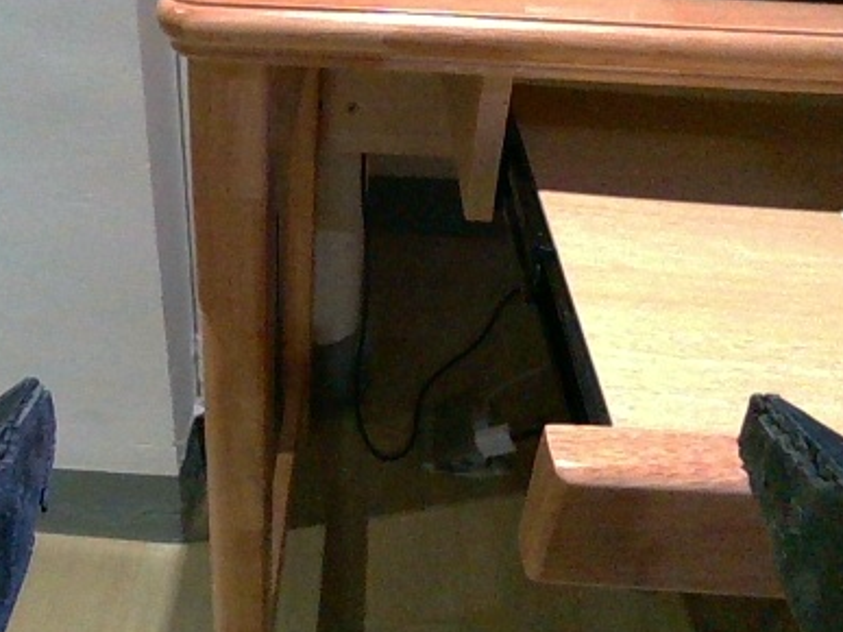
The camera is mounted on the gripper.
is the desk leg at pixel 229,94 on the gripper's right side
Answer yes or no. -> No.
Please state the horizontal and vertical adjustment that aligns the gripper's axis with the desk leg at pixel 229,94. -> Left by 4.9 centimetres, down by 7.2 centimetres.
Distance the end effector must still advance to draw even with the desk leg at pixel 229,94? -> 29.5 centimetres.
